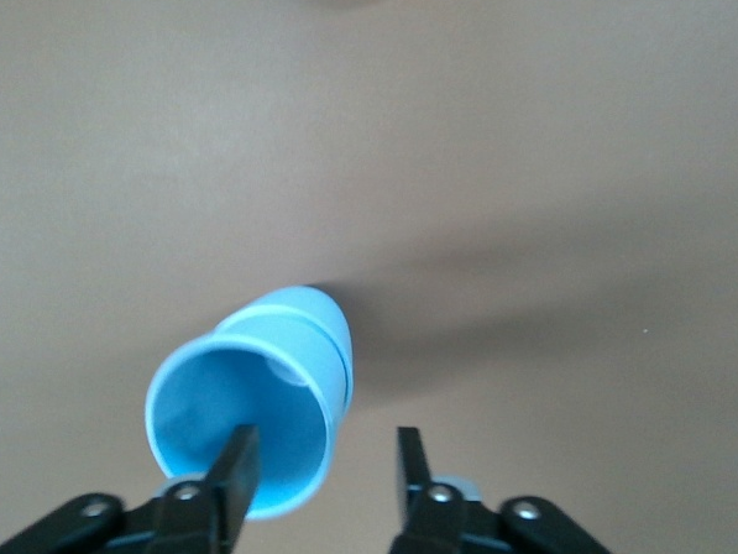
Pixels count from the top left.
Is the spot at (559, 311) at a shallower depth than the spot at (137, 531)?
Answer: no
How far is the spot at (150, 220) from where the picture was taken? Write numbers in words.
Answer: thirty-three centimetres
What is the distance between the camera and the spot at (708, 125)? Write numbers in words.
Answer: thirty-one centimetres
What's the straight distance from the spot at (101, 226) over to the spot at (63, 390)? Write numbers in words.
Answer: thirteen centimetres
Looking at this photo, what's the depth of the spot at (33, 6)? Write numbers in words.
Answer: thirty centimetres
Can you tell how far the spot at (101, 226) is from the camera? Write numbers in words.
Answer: thirty-three centimetres
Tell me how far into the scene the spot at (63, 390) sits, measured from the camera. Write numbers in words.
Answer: thirty-six centimetres
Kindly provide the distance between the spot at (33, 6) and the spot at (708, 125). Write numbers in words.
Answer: forty-four centimetres
